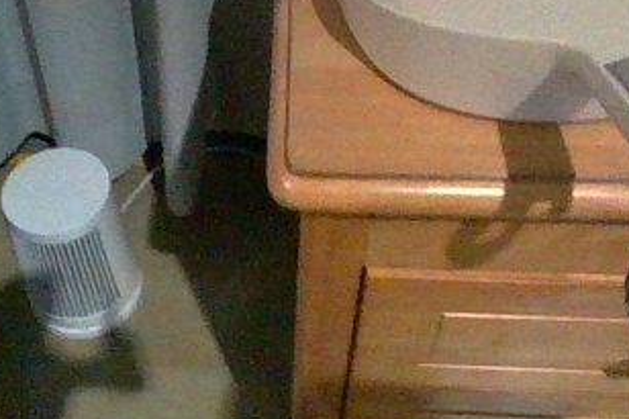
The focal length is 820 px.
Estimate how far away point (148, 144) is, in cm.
104.8
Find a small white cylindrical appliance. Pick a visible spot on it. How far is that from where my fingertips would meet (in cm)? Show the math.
Where the fingertips would meet: at (301, 267), depth ~ 10.2 cm
Small white cylindrical appliance: at (68, 240), depth ~ 78.0 cm
Forward = object depth - fingertip depth = 78.0 - 10.2 = 67.8 cm
Right of the fingertips ~ -16.3 cm
Down from the fingertips ~ 11.7 cm
Distance = sqrt(forward**2 + right**2 + down**2) = sqrt(67.8**2 + (-16.3)**2 + 11.7**2) = 70.7 cm
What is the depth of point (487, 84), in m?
0.403
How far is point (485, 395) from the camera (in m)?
0.560
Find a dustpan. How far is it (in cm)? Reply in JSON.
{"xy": [517, 15], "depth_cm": 48.2}
